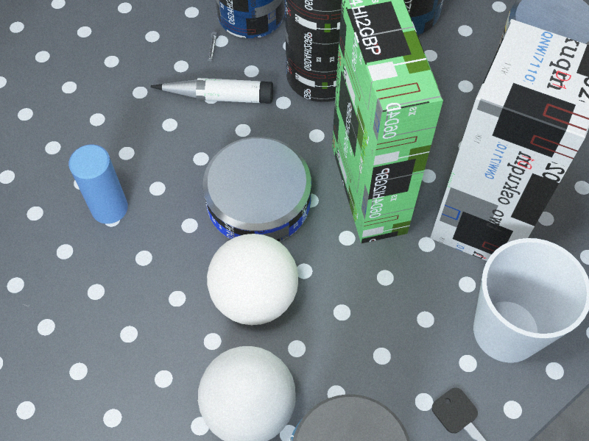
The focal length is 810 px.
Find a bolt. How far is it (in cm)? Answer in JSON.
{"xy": [211, 51], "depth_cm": 72.4}
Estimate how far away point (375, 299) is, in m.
0.618
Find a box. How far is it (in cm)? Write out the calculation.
Position in the image: (516, 140)
Edge pixels: (466, 128), (570, 163)
Size in pixels = √((570 − 466)² + (163 − 128)²) = 110 px
Real size ≈ 6.6 cm
Distance = focal length × real size ÷ size in pixels = 810 × 6.6 ÷ 110 = 48.6 cm
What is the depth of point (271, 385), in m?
0.525
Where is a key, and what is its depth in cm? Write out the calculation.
Position in the image: (456, 413)
Edge pixels: (448, 430), (476, 407)
Size in pixels = √((476 − 448)² + (430 − 407)²) = 36 px
Real size ≈ 2.6 cm
Distance = focal length × real size ÷ size in pixels = 810 × 2.6 ÷ 36 = 58.5 cm
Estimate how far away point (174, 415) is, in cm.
57.8
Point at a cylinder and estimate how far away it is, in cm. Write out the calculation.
Position in the image: (99, 183)
Edge pixels: (82, 192), (116, 175)
Size in pixels = √((116 − 82)² + (192 − 175)²) = 38 px
Real size ≈ 2.8 cm
Distance = focal length × real size ÷ size in pixels = 810 × 2.8 ÷ 38 = 59.7 cm
